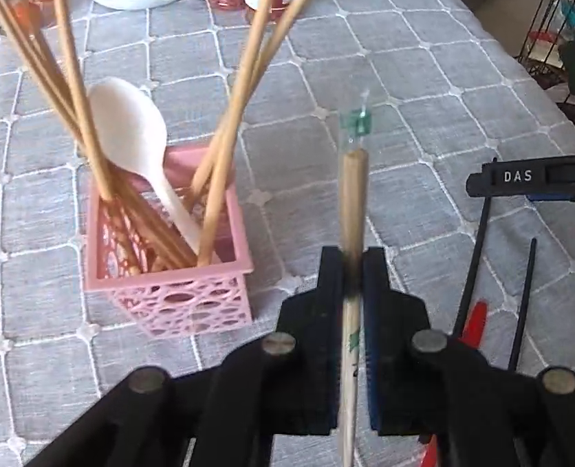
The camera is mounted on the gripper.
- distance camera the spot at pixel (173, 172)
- 22.4 cm.
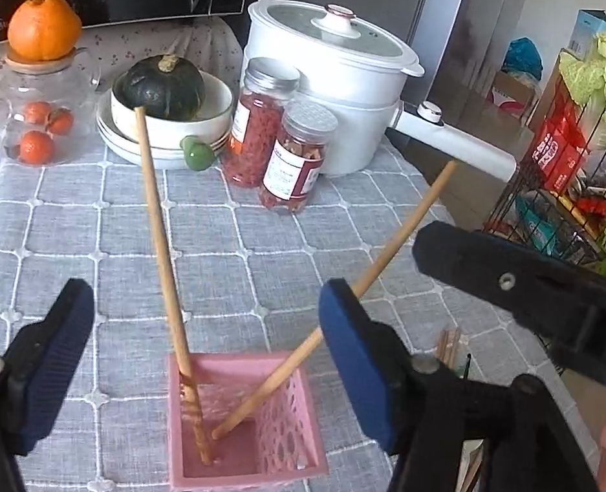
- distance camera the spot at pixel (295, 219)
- 46.3 cm.
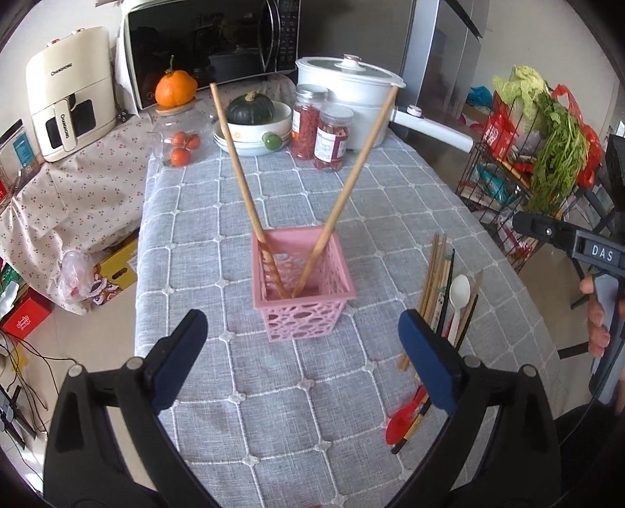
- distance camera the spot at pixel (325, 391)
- 21.3 cm.
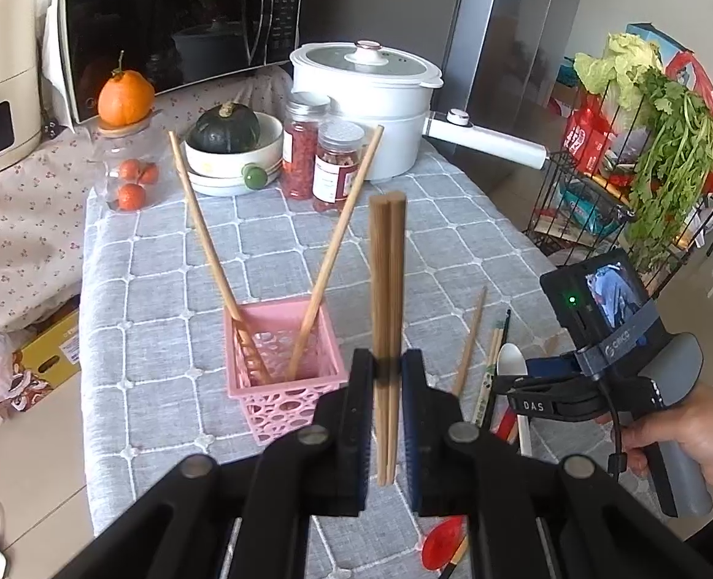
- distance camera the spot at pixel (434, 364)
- 37.1 cm.
